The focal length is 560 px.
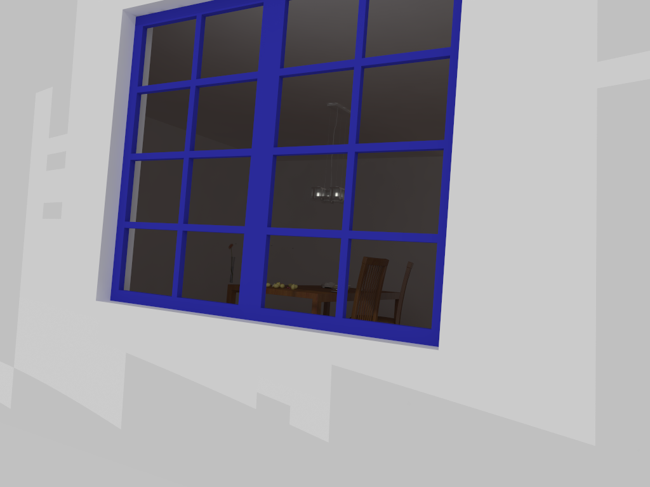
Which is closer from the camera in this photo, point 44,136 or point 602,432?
point 602,432

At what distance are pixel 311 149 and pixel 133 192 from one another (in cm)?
111

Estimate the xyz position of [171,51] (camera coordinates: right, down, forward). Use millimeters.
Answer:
(-1172, -1461, 4284)

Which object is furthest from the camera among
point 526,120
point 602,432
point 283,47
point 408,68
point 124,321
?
point 408,68

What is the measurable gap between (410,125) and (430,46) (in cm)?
209

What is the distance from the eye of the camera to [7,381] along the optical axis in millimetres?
2996

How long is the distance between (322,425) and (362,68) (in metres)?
1.37

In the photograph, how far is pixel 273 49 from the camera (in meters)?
2.40

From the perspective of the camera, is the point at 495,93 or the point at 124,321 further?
the point at 124,321

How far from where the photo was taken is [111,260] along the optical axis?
2775 millimetres

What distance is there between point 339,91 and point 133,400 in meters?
3.31

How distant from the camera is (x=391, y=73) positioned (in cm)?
439

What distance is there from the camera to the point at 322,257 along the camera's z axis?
8092 millimetres

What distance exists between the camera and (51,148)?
9.71 ft

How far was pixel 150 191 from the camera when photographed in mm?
6501

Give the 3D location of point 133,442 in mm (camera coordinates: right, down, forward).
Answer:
(-856, 890, 2518)

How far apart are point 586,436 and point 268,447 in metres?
1.14

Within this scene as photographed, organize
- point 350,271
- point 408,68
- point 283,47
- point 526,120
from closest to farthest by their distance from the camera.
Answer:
point 526,120 < point 283,47 < point 408,68 < point 350,271

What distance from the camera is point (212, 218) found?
7.46 metres

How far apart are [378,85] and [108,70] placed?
98.4 inches

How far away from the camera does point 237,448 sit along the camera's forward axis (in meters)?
2.24

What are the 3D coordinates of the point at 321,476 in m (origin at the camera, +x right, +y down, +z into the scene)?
(-0.01, 0.85, 2.05)

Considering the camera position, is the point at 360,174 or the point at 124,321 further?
the point at 360,174
